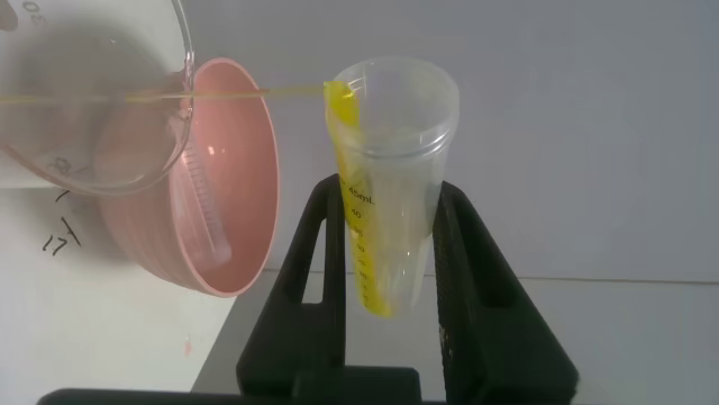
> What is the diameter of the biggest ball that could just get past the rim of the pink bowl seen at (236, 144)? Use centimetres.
14
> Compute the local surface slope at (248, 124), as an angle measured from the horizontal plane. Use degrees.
61
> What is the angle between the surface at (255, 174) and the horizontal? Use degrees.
67
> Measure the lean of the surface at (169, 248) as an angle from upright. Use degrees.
13
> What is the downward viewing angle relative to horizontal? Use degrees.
7
